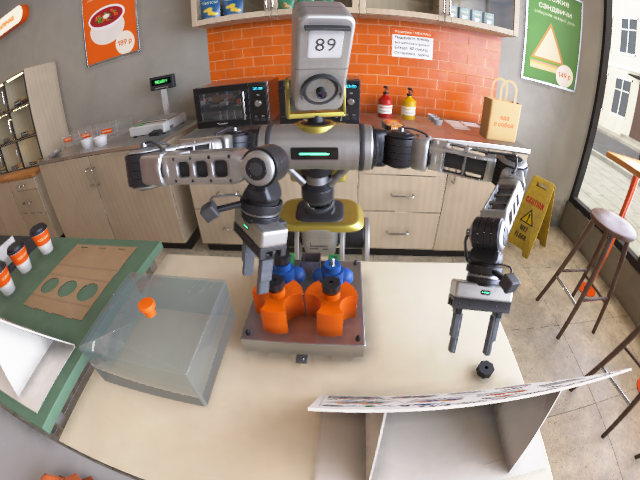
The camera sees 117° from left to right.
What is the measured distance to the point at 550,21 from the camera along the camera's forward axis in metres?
1.535

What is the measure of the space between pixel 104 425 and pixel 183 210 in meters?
1.902

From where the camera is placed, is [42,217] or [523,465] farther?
[42,217]

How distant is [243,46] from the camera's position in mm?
1930

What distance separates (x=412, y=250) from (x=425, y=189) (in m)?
0.519

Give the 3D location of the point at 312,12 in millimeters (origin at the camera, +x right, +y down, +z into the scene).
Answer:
(-15, -440, 494)

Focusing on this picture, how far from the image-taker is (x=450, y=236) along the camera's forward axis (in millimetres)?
2013

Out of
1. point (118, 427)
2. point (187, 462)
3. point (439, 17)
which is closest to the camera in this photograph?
point (187, 462)

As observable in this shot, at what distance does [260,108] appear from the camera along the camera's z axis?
178.2 centimetres

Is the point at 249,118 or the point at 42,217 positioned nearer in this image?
the point at 249,118

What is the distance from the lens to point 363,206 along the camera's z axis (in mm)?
1937

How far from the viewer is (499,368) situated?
55.3 cm

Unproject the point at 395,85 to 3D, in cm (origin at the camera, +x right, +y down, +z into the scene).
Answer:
(54.8, -112.2, 203.6)

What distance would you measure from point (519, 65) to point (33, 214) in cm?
450.7

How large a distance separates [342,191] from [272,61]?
43.71 inches

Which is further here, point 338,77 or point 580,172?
point 580,172

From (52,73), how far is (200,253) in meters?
2.374

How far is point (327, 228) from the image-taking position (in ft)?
3.251

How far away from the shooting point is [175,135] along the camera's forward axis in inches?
76.02

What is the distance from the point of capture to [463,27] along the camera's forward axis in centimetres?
163.8

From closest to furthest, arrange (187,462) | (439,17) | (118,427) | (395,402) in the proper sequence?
(395,402) → (187,462) → (118,427) → (439,17)

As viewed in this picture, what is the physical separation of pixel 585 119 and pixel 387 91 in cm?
187.7

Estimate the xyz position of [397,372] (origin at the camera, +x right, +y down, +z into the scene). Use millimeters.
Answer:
(155, 265, 574)
